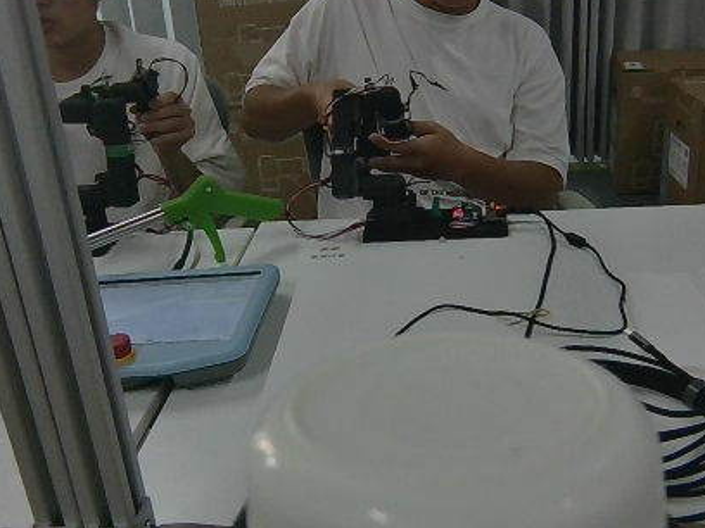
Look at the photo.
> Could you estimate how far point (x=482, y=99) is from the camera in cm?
141.6cm.
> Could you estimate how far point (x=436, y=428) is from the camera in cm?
11.3cm.
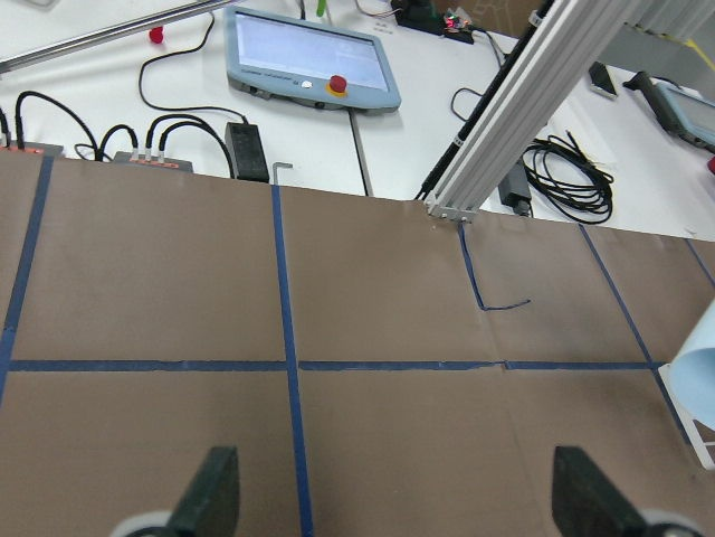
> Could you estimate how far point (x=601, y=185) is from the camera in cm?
102.3cm.
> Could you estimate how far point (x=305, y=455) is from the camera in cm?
45.8cm.
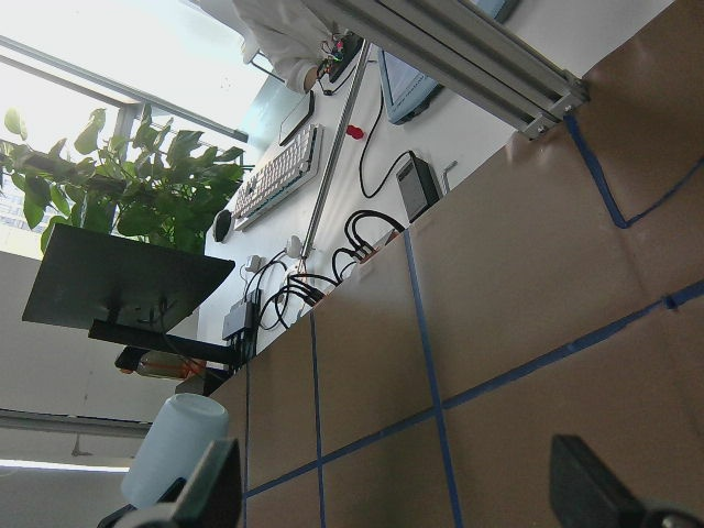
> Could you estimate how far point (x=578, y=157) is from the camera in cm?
47.3cm.
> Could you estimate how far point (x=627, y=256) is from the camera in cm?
41.1cm.
